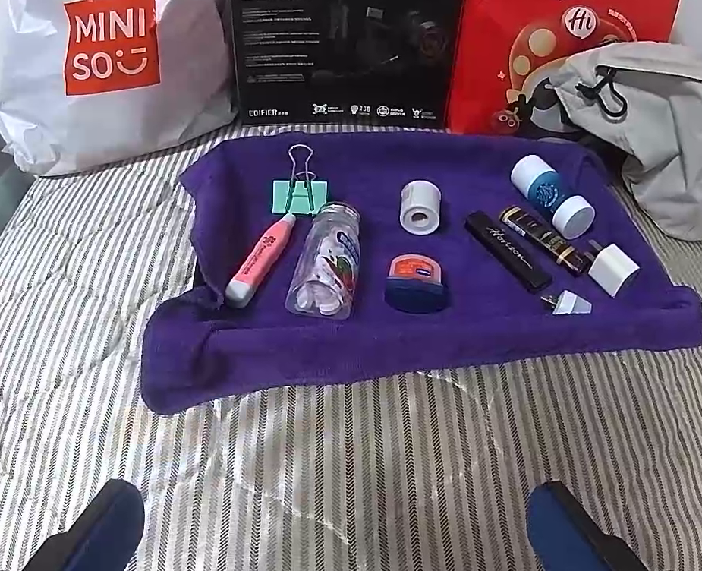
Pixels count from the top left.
(1) how far away is the striped bed cover near (344, 471) from the camera in this shot
(in cm) Round it. Reply in plain English.
Solution: 23 cm from the camera.
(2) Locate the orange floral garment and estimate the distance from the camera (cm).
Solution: This photo doesn't show any orange floral garment.
(3) Point to the purple towel.
Solution: (268, 349)
(4) Point to the pink pen.
Solution: (260, 262)
